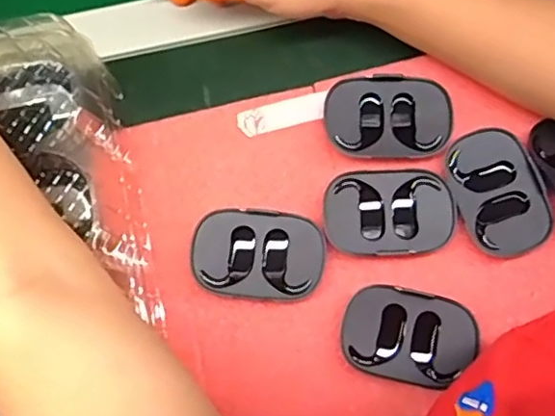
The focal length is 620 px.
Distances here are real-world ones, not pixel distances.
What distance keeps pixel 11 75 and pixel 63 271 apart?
0.16 metres

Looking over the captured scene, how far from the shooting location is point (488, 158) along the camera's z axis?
42.3cm

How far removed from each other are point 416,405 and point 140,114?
0.923ft

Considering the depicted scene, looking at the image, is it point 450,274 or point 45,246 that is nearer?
point 45,246

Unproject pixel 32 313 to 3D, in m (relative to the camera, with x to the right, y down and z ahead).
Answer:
(-0.106, 0.046, 0.276)

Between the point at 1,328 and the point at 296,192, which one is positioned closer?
the point at 1,328

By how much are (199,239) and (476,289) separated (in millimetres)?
191

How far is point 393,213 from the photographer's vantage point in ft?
1.38

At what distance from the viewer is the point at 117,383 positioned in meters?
0.25

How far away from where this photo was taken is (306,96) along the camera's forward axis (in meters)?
0.45

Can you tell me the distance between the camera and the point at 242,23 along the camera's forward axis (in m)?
0.47

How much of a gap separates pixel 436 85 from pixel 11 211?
284mm

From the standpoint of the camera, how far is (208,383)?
413mm

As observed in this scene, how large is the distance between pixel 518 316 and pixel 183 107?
280mm

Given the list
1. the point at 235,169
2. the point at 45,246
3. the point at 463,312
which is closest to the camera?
the point at 45,246

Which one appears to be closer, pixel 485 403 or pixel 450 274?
pixel 485 403

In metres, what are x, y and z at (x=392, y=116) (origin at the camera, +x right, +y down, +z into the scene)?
(0.080, -0.064, 0.431)

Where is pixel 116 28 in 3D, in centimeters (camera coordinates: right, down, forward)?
(-12.0, -13.4, 47.3)

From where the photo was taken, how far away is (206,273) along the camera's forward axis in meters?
0.42

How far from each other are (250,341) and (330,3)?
232 mm

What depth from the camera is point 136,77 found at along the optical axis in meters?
0.47

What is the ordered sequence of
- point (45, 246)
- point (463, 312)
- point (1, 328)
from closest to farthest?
1. point (1, 328)
2. point (45, 246)
3. point (463, 312)

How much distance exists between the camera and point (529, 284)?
417mm
